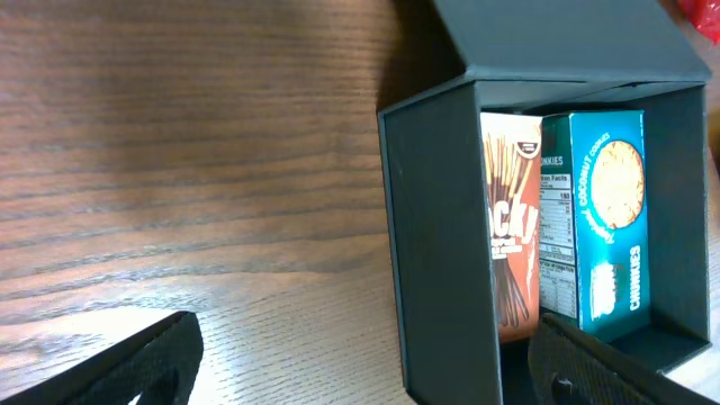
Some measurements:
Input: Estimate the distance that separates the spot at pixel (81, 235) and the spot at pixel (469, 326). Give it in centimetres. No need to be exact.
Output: roughly 18 cm
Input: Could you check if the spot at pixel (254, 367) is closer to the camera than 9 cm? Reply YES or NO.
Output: NO
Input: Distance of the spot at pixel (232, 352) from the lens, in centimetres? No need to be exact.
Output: roughly 19 cm
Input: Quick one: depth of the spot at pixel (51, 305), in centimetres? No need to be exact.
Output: roughly 16 cm
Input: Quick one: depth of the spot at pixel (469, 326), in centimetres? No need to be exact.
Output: roughly 18 cm
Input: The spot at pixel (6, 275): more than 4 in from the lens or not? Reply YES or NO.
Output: YES
